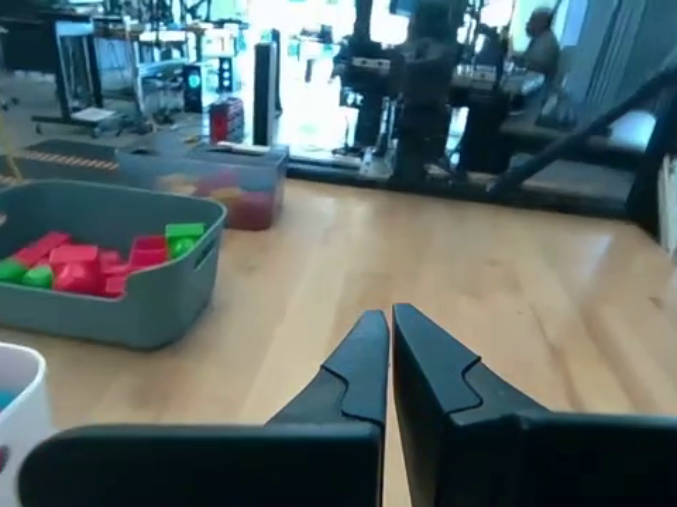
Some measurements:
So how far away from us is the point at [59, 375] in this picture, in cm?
30.9 centimetres.
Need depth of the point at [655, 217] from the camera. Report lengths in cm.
72.9 centimetres.
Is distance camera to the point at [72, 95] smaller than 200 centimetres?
No.
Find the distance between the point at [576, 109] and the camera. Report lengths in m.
1.257 metres.
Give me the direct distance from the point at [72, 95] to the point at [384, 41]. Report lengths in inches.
153.5 inches.
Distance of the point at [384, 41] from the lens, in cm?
55.2 centimetres.
